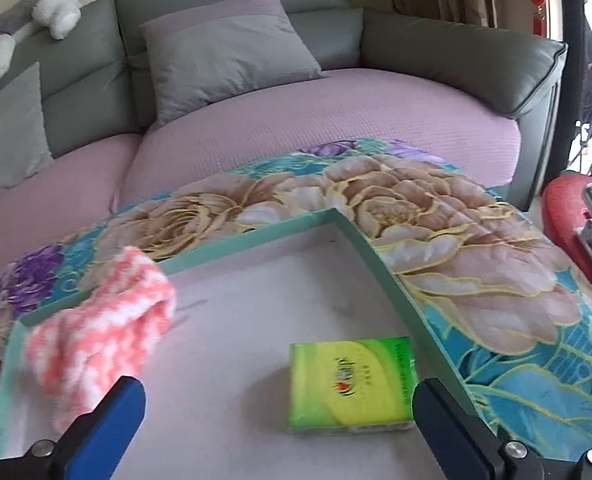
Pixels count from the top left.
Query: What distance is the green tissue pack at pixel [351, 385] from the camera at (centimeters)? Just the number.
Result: 14.3
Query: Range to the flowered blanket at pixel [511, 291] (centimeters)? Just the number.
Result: 17.7
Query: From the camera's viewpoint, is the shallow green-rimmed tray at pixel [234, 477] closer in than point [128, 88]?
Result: yep
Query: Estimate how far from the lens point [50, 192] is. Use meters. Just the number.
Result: 0.519
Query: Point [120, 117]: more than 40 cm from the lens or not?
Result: yep
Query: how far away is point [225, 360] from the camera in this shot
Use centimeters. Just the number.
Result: 18.9
